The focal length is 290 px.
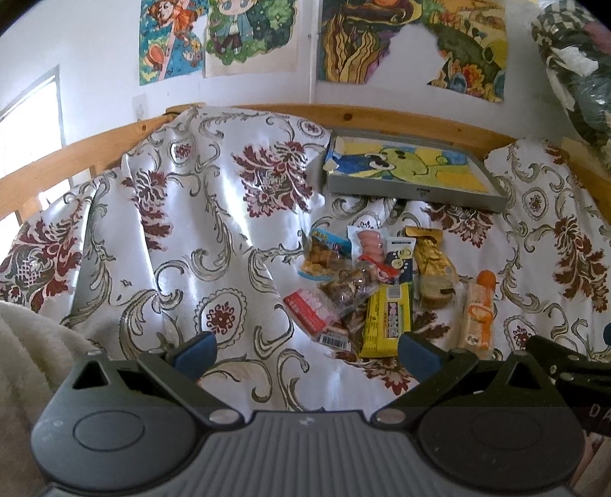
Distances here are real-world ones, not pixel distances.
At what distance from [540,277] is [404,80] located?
56.9 cm

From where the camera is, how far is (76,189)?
321mm

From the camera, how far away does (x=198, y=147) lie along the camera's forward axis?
1.401ft

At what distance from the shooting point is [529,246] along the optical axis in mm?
393

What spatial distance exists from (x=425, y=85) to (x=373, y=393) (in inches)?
28.70

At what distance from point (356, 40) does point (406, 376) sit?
740 mm

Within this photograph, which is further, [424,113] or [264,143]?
[424,113]

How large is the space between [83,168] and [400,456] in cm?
57.3

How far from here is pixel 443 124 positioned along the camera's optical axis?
1.903 feet

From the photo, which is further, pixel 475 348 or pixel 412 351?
pixel 475 348

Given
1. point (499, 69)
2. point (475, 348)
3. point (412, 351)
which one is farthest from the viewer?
point (499, 69)

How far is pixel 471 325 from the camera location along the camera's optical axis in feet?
0.864

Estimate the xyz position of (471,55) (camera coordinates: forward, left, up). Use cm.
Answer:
(50.5, -43.6, 56.1)

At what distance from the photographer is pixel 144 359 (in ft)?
0.265

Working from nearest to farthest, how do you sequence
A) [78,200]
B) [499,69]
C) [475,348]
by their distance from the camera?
[475,348] < [78,200] < [499,69]

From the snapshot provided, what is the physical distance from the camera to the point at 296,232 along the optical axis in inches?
16.44

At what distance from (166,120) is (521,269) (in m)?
0.820

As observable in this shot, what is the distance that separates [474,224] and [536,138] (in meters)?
0.358

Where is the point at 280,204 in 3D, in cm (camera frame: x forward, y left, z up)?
(43.1, 4.3, 9.4)

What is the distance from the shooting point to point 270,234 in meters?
0.400

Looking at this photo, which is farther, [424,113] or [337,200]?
[424,113]

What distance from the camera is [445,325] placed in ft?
0.972

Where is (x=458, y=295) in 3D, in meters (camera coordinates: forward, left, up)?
(0.351, -0.207, -0.042)
